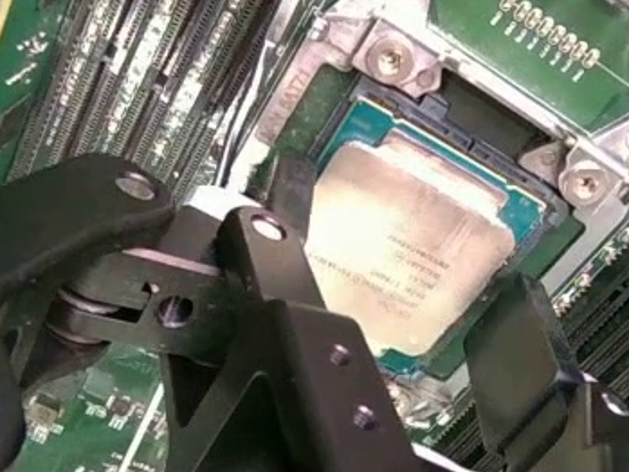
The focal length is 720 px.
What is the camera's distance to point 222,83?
0.140 metres

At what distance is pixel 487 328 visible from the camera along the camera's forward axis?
5.83 inches

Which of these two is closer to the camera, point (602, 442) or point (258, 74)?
point (602, 442)

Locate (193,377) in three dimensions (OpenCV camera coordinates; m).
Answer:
(-0.019, 0.022, 0.112)

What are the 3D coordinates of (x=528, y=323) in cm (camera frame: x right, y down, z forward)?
(4.1, 1.7, 13.3)

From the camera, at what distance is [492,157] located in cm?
14.3

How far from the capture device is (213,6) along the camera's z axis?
0.437 feet

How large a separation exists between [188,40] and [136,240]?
50 mm

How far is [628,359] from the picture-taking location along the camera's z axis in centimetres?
16.6

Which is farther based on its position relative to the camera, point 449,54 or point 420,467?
point 449,54

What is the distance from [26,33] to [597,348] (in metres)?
0.135

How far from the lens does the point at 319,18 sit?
0.133 metres

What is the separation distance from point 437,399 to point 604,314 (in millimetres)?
45

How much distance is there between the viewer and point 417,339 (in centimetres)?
16.0

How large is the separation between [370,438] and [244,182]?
3.36 inches

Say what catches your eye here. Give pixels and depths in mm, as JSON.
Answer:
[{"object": "cpu", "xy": [411, 238], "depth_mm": 147}, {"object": "motherboard socket", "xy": [388, 54], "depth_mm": 132}]

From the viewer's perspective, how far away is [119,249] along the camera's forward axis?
0.101 meters

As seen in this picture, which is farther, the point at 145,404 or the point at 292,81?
the point at 145,404
